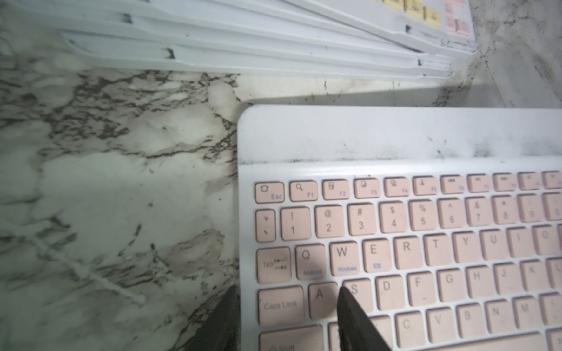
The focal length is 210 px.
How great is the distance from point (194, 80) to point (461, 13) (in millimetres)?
172

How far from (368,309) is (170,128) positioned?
110mm

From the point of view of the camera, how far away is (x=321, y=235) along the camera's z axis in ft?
0.307

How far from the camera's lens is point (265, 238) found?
0.089 meters

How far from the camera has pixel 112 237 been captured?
0.077 metres

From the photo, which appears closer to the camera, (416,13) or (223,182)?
(223,182)

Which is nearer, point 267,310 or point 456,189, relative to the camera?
point 267,310

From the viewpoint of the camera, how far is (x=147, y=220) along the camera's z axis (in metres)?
0.081

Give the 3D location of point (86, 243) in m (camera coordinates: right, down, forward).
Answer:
(-0.067, 0.022, 0.075)

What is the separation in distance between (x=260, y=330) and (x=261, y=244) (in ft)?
0.099

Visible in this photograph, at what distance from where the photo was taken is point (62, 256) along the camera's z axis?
72 mm

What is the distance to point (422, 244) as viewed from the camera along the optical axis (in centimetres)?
10.3

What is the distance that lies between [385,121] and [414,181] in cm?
3.2

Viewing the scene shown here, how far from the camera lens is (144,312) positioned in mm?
78

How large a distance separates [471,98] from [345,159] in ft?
0.445

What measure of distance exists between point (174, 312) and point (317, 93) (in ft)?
0.364

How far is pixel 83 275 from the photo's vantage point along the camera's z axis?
0.073 meters

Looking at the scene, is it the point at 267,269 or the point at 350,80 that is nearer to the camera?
the point at 267,269

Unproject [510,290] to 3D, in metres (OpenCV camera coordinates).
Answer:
(0.117, 0.055, 0.105)

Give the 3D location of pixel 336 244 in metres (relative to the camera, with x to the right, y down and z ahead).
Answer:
(0.025, 0.029, 0.094)

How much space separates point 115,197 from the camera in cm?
7.9
